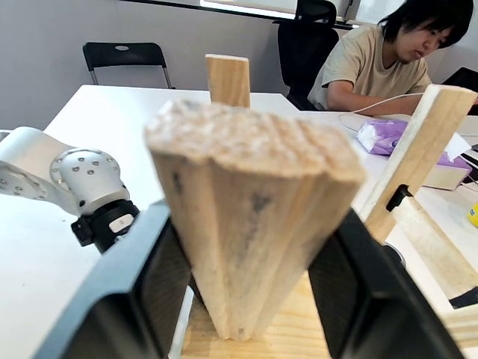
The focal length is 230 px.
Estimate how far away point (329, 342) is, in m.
0.069
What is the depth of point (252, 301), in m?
0.090
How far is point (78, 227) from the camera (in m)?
0.218
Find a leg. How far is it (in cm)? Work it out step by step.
Location: (246, 225)
Endpoints: (178, 233), (360, 162)
Size in the image = √((360 - 178)² + (233 - 162)²) = 195 px
Real size ≈ 5.4 cm
Distance from the camera = focal length × real size / size in the image = 230 × 5.4 / 195 = 6.4 cm
